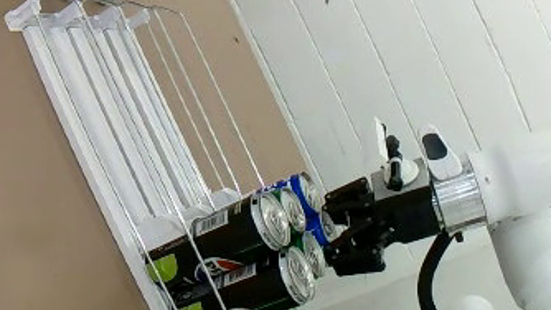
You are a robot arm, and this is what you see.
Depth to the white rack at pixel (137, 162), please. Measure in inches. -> 24.6in, roughly.
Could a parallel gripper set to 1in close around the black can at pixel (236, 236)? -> No.
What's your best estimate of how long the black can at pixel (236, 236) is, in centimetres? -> around 14.0cm
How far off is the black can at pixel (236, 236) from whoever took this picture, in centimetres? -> The depth is 52.6cm.
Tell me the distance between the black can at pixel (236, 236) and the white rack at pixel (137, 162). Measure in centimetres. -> 17.0cm or so.
